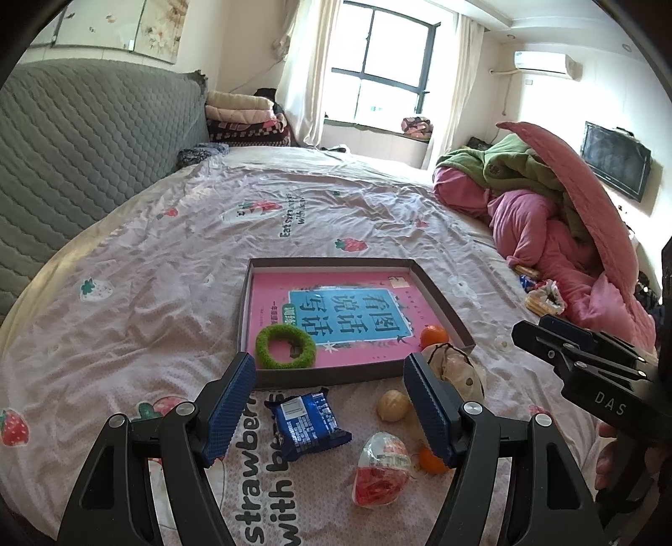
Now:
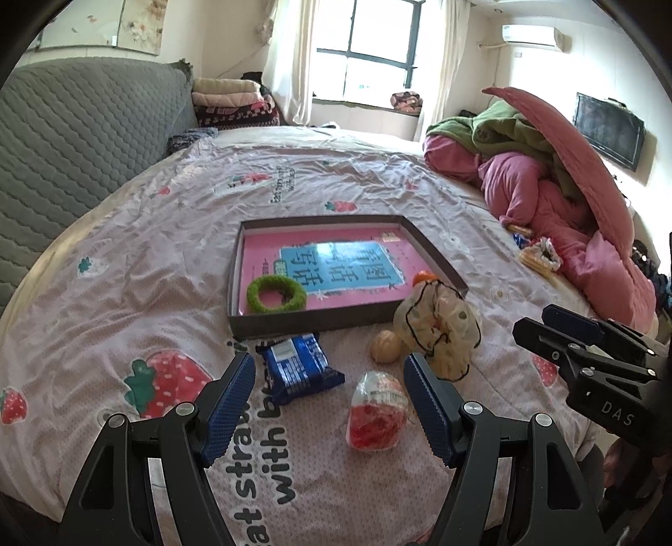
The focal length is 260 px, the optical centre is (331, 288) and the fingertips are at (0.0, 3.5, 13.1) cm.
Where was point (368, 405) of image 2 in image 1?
[374, 468]
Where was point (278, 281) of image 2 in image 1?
[287, 331]
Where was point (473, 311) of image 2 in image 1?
[479, 374]
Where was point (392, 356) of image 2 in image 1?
[398, 416]
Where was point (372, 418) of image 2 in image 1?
[377, 480]
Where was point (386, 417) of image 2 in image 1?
[390, 479]
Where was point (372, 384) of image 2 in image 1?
[379, 447]
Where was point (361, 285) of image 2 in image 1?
[370, 337]
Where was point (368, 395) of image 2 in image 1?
[375, 458]
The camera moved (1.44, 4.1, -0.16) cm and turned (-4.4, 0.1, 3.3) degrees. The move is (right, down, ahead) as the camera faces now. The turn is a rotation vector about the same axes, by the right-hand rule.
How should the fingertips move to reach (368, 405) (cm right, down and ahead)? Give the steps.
In image 1: (374, 468)
Lens distortion: too large to triangulate
Estimated depth ~ 18.6 cm
Right of the camera ~ 2.8 cm
Down from the camera ~ 9.1 cm
Offset = (right, down, depth) - fingertips = (2.8, 9.1, 18.6) - (0.0, 3.5, 13.1) = (2.8, 5.6, 5.5) cm
Would closing now pinch that exact spot? no
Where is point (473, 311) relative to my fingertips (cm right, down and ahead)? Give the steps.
In image 1: (479, 374)
Lens distortion: too large to triangulate
Estimated depth ~ 25.0 cm
Right of the camera ~ 15.3 cm
Down from the camera ~ 2.6 cm
Offset = (right, down, depth) - fingertips = (15.3, 2.6, 25.0) - (0.0, 3.5, 13.1) = (15.3, -0.9, 11.9) cm
Would closing now pinch that exact spot? no
